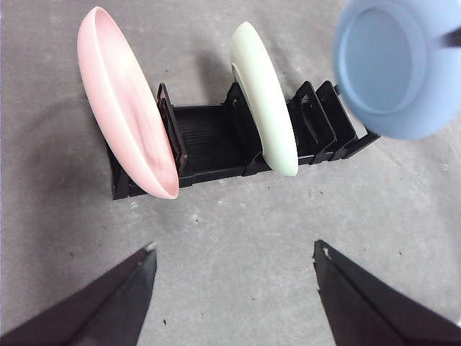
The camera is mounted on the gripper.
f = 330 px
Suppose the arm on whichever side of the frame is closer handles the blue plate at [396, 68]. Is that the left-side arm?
No
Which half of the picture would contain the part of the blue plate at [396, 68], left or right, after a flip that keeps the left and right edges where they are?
Right
